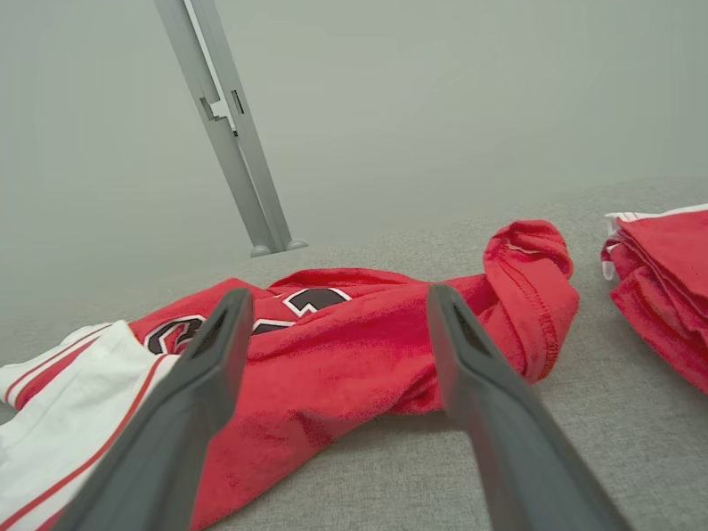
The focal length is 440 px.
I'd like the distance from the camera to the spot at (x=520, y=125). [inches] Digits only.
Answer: 26.9
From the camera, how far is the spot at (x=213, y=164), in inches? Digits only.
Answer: 28.3
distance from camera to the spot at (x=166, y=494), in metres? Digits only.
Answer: 0.061
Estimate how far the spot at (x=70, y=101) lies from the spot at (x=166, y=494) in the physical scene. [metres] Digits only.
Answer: 0.796
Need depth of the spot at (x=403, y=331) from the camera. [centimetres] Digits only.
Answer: 24.9
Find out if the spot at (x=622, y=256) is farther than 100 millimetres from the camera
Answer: yep
